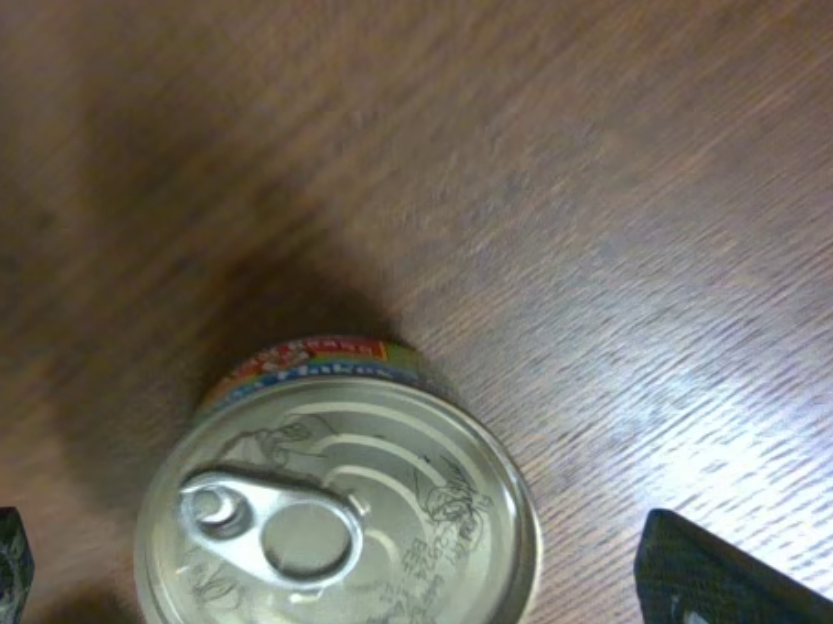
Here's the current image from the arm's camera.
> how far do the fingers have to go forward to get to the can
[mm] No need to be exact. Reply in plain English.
11 mm or so.
